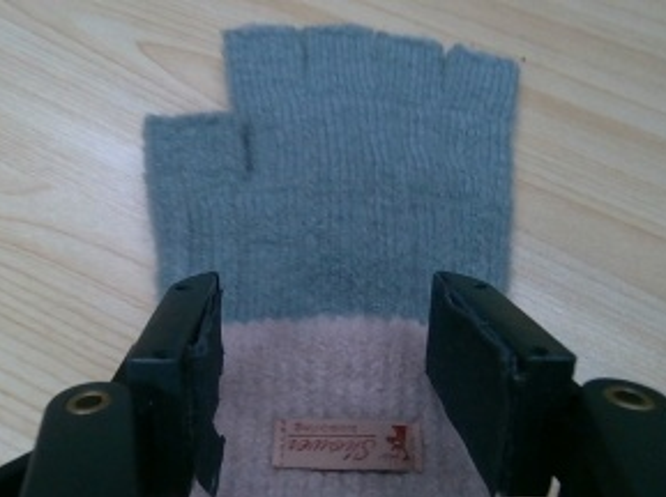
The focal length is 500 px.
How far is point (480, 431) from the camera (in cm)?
7.7
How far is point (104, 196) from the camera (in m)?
0.154
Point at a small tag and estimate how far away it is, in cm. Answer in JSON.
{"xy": [376, 445], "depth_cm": 10.7}
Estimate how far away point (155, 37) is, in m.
0.177
